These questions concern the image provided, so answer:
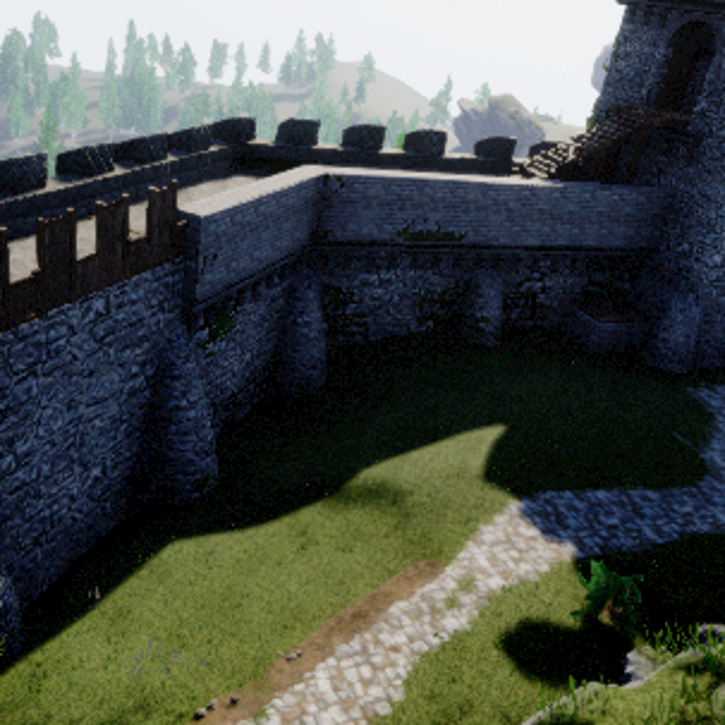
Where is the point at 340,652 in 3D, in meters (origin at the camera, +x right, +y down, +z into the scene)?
(-0.51, 6.30, 16.58)

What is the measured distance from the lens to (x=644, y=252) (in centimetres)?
3592

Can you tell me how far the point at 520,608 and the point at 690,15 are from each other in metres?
27.4

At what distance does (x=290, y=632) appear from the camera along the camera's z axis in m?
17.9

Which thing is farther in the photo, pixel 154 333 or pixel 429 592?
pixel 154 333

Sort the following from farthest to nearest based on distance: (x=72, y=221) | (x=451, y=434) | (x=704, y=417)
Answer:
(x=704, y=417) > (x=451, y=434) > (x=72, y=221)

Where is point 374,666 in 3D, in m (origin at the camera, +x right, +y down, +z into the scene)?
(0.21, 6.49, 16.32)

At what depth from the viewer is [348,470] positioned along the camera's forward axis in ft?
82.4

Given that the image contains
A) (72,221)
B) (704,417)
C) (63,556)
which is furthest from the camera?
(704,417)

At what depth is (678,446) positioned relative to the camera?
27.7 meters

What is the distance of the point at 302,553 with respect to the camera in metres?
21.4

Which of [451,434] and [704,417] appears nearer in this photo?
[451,434]

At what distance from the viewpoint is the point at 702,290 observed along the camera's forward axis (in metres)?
33.9

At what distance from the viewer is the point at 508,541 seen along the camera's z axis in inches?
835

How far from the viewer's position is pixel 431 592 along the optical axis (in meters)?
18.9

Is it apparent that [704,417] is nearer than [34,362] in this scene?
No

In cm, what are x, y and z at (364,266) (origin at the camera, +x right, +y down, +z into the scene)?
(1, -382, 3086)

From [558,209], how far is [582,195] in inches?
46.6

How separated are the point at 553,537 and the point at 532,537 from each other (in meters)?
0.63

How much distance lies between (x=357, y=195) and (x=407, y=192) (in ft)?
6.79

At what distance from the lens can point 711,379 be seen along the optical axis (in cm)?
3422

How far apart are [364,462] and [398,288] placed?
938 centimetres

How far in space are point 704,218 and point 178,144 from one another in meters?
21.9
